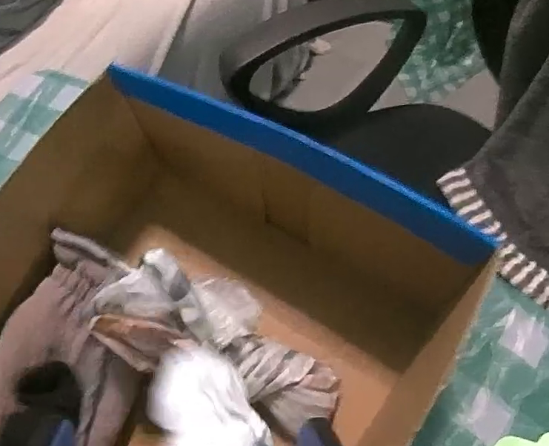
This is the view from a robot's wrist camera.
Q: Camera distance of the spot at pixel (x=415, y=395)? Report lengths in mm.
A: It's 179mm away.
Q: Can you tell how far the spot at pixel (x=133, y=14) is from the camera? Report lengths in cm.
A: Roughly 82.4cm.
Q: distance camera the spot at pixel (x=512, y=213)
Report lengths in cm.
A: 53.2cm from the camera.
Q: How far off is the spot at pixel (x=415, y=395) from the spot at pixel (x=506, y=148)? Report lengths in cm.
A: 47.3cm or so.
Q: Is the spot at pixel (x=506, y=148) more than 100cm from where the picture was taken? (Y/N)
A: N
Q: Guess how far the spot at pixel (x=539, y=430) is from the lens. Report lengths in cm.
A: Roughly 23.7cm from the viewpoint.
